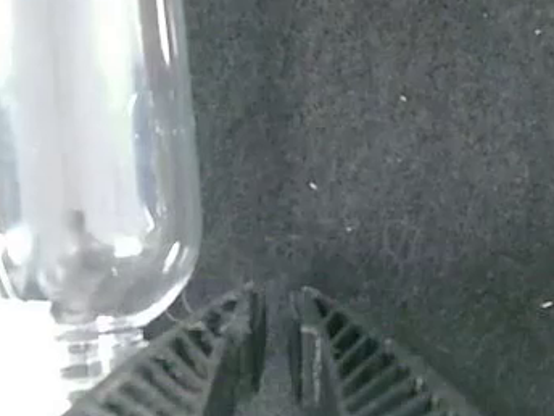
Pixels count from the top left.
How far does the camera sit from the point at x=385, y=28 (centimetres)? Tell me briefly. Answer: 15.1 cm from the camera.
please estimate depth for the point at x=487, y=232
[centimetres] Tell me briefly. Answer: Somewhere near 14.8 cm.
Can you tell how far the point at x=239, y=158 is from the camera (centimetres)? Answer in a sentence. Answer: It's roughly 15.7 cm from the lens.
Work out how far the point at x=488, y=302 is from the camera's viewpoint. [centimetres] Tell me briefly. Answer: Roughly 14.8 cm.
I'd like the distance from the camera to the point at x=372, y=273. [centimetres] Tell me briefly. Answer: Depth: 15.2 cm.
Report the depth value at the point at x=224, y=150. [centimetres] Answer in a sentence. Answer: It's roughly 15.7 cm from the lens.
